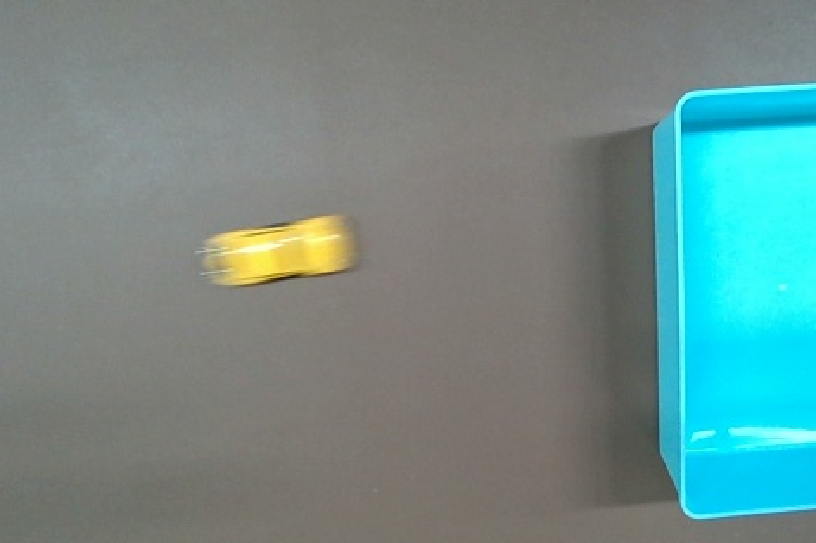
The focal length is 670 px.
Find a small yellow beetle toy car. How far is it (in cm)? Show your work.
Location: (317, 246)
Opposite edges: (203, 262), (355, 240)
Size in pixels = √((355 - 203)² + (262 - 240)²) = 154 px
True size ≈ 13.5 cm
Distance from the camera = focal length × true size / size in pixels = 670 × 13.5 / 154 = 58.7 cm
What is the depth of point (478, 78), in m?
0.560
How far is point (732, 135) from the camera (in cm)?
57.0
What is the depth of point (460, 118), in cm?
56.6
